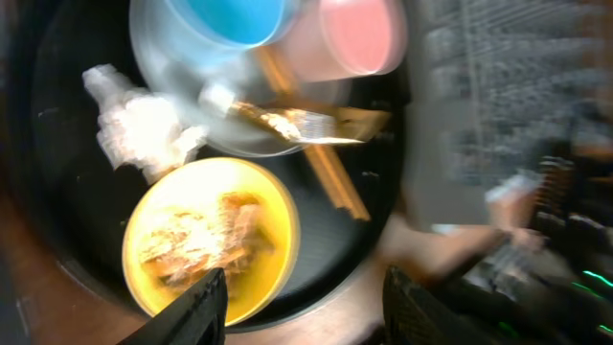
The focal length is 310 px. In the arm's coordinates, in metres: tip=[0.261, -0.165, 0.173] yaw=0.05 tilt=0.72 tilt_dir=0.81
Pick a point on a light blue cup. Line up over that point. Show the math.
Light blue cup: at (209, 29)
Spot straight below the gripper: (182, 217)
Gap right in the image: about -0.003 m
Gap up in the image: about 0.118 m
Image right, in the arm's axes = (cos(yaw), sin(yaw)) = (cos(0.05), sin(0.05)) = (0.999, 0.050)
Image up, in the arm's axes = (-sin(yaw), cos(yaw)) = (-0.050, 0.999)
Move = gap right * image right + gap up * image up = -0.003 * (0.999, 0.050) + 0.118 * (-0.050, 0.999) = (-0.009, 0.118) m
Goal = tip + move = (0.261, -0.165) + (-0.009, 0.118) = (0.252, -0.047) m
Distance to move = sqrt((-0.009)^2 + 0.118^2) = 0.118 m
Lined up before moving (within 0.02 m)? 0.118 >= 0.02, so no
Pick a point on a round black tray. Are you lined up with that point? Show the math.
Round black tray: at (79, 196)
Spot straight below the gripper: (182, 217)
Gap right in the image: about -0.069 m
Gap up in the image: about 0.018 m
Image right, in the arm's axes = (cos(yaw), sin(yaw)) = (cos(0.05), sin(0.05)) = (0.999, 0.050)
Image up, in the arm's axes = (-sin(yaw), cos(yaw)) = (-0.050, 0.999)
Move = gap right * image right + gap up * image up = -0.069 * (0.999, 0.050) + 0.018 * (-0.050, 0.999) = (-0.070, 0.015) m
Goal = tip + move = (0.261, -0.165) + (-0.070, 0.015) = (0.191, -0.150) m
Distance to move = sqrt((-0.070)^2 + 0.015^2) = 0.072 m
Lined up (within 0.02 m)? 0.072 >= 0.02, so no
